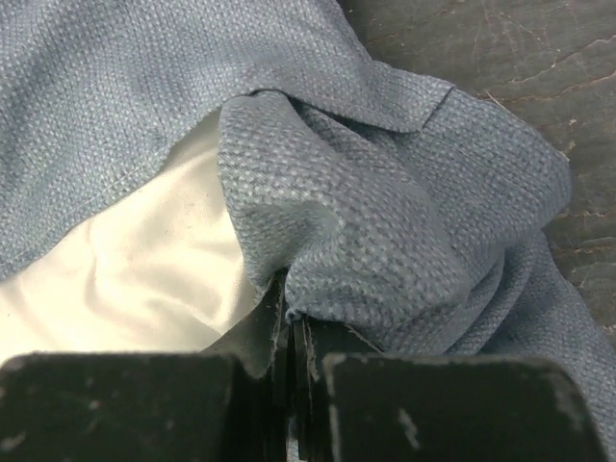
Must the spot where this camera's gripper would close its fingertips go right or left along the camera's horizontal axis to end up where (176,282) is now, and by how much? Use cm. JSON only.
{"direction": "left", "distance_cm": 4.2}

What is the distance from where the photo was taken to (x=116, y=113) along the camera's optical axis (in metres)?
0.149

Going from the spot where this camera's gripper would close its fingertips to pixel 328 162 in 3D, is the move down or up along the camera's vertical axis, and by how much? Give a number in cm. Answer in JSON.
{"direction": "up", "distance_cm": 3.4}

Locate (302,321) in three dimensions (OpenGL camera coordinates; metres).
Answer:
(-0.001, -0.021, -0.097)

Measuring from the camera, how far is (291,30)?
15.8cm

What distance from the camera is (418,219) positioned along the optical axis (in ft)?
0.345

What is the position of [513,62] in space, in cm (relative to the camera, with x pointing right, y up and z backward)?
(13.2, 10.9, -26.9)

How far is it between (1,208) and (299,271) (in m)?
0.132

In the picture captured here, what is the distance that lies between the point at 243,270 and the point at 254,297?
0.010 meters

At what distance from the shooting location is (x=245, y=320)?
0.319 feet

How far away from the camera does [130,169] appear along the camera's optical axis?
0.474 ft

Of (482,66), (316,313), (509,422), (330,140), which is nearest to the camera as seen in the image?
(509,422)

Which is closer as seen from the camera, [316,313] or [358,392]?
[358,392]

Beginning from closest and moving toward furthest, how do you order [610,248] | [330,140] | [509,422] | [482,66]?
[509,422]
[330,140]
[610,248]
[482,66]

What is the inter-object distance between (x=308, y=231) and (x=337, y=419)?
0.252 feet

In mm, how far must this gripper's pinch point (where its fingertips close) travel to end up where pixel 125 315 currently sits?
64

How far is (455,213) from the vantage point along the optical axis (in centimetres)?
13.9

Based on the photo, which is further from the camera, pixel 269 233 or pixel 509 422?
pixel 269 233

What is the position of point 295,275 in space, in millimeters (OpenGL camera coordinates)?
(-3, -11, -105)

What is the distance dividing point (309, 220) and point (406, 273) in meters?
0.027

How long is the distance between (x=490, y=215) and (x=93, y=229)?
139 mm

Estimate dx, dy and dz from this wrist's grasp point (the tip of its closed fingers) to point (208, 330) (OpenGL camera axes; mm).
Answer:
(-31, -19, -2)

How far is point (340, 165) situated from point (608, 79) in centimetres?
22.5

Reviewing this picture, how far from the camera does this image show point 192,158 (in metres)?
0.143

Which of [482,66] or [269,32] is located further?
[482,66]

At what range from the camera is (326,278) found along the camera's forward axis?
0.330 feet

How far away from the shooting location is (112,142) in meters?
0.148
